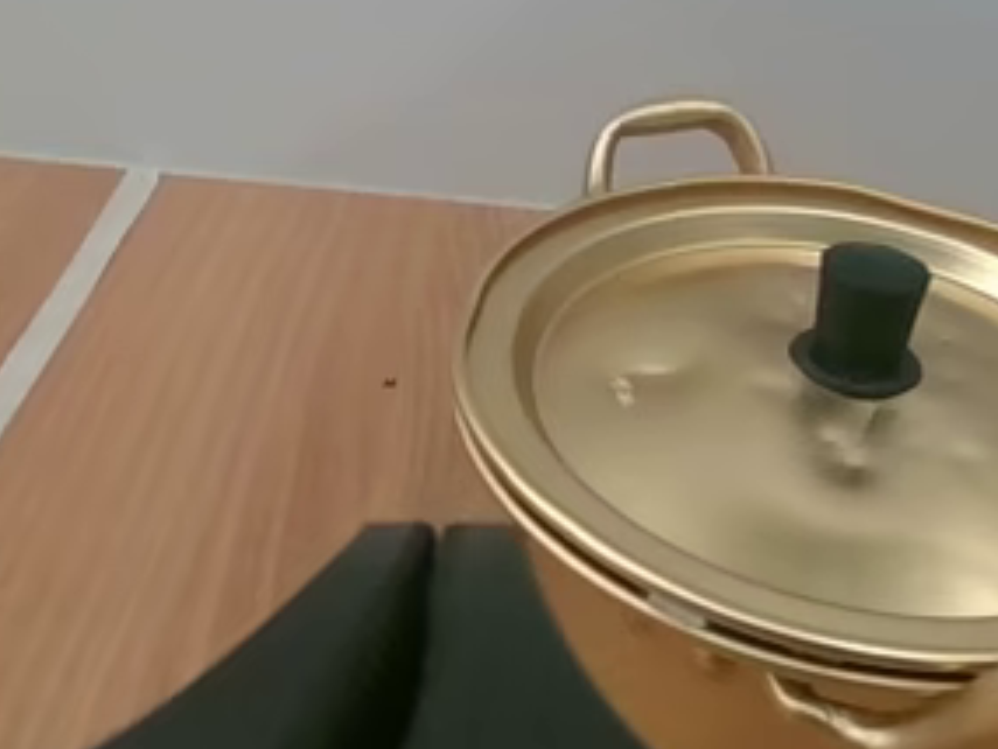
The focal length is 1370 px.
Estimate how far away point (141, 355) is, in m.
0.40
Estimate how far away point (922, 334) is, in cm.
30.3
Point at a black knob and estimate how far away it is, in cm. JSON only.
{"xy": [856, 351], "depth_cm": 27.8}
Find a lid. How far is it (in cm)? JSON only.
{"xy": [849, 425], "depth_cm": 27.0}
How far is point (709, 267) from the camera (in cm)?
33.5
